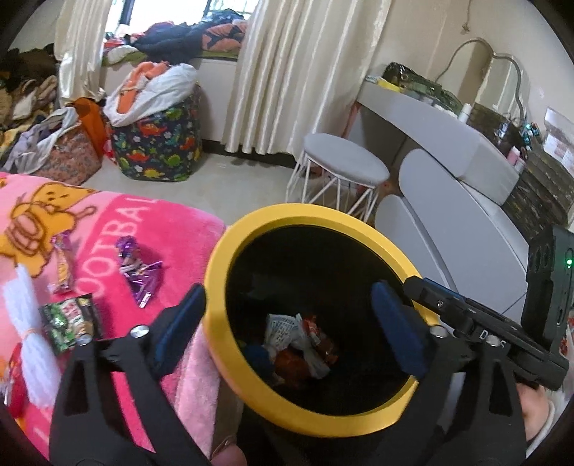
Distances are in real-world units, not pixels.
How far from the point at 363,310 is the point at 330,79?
3.612 ft

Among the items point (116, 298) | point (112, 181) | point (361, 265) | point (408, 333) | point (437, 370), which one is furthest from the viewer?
point (112, 181)

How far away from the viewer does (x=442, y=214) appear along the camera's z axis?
1.594 ft

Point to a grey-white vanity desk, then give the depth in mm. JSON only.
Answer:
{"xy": [448, 143], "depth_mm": 458}

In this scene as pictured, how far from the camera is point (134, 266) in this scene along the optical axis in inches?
7.01

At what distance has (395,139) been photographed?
4.094 ft

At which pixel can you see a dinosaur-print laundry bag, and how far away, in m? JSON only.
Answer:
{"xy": [158, 146], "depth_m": 0.865}

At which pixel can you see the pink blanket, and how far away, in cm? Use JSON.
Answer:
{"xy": [172, 222], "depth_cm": 25.3}

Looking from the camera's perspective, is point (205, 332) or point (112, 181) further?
point (112, 181)

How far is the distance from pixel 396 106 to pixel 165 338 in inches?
38.33

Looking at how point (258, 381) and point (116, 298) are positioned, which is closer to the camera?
point (258, 381)

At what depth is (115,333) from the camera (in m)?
0.135

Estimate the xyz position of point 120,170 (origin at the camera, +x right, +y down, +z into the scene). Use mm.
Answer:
(-1002, -346, 1020)

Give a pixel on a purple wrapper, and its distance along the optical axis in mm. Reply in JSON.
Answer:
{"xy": [140, 272], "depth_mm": 177}

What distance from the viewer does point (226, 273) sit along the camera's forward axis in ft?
0.596

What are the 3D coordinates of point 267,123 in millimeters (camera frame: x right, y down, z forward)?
(-107, -576, 1126)

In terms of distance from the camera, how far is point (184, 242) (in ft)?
0.784

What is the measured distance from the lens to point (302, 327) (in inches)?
14.30

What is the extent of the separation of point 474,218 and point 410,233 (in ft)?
0.782

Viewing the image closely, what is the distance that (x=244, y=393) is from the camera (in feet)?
0.366

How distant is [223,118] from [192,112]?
0.997 ft

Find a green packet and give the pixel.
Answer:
[67,322]

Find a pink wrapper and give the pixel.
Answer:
(62, 265)
